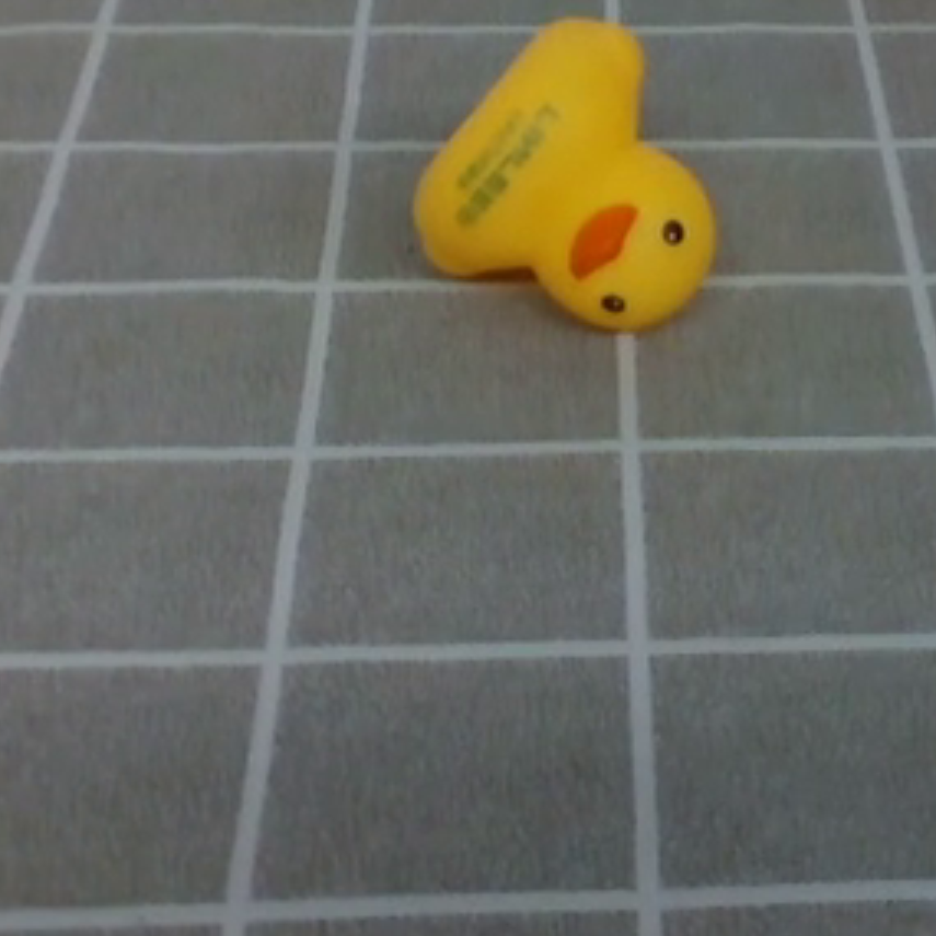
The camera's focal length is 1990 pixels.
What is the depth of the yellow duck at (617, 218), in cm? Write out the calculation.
Actual size ≈ 4.5 cm
Endpoints: (480, 106), (699, 285)
Size in pixels = √((699 − 480)² + (285 − 106)²) = 283 px
Distance from the camera = focal length × actual size / size in pixels = 1990 × 4.5 / 283 = 31.6 cm
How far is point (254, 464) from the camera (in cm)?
29.8
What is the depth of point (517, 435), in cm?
30.4
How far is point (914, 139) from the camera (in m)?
0.364
